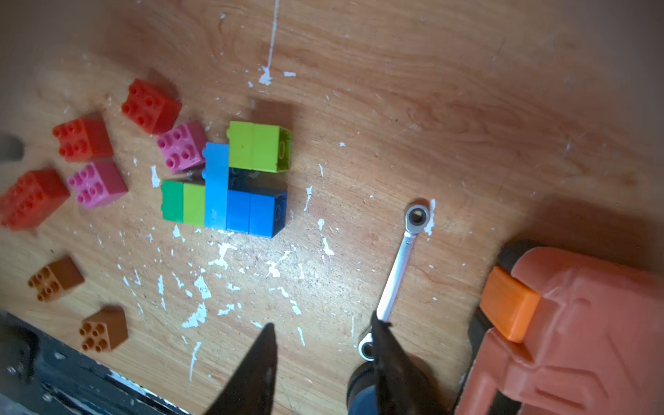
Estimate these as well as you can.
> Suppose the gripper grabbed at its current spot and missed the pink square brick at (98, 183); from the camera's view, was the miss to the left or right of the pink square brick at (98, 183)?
right
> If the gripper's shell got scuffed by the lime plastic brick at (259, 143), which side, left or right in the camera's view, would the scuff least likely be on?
right
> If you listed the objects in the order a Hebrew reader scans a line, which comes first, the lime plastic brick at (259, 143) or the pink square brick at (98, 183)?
the lime plastic brick
